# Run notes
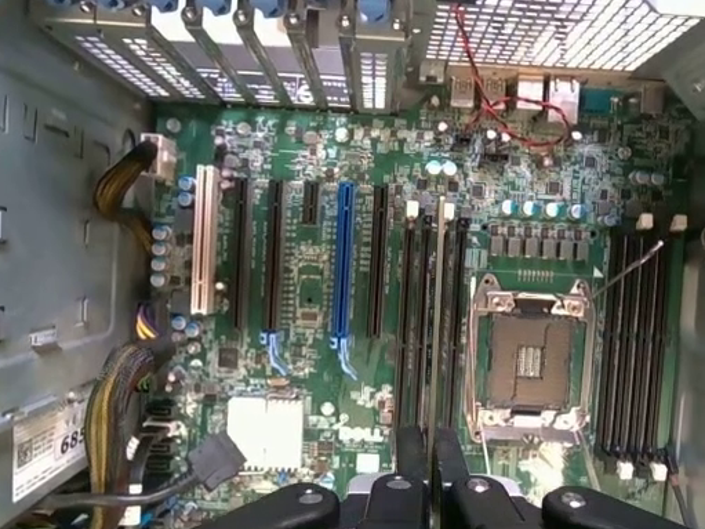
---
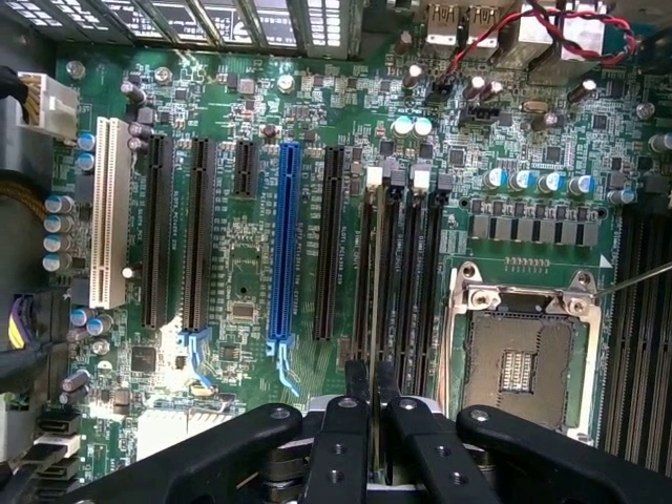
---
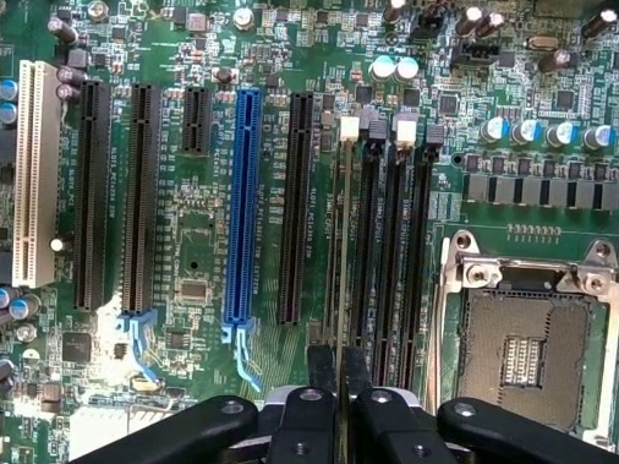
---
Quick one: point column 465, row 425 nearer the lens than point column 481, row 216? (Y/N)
Y
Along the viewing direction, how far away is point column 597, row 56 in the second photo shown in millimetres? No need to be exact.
161 millimeters
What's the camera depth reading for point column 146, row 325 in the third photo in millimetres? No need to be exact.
188 millimeters
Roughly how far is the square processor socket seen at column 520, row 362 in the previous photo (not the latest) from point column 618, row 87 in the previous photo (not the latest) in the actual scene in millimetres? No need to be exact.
138 millimeters
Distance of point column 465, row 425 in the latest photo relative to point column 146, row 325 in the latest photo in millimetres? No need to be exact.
131 millimeters
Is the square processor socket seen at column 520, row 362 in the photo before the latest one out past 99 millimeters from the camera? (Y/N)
Y
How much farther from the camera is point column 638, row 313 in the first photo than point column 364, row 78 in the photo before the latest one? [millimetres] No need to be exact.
126 millimeters
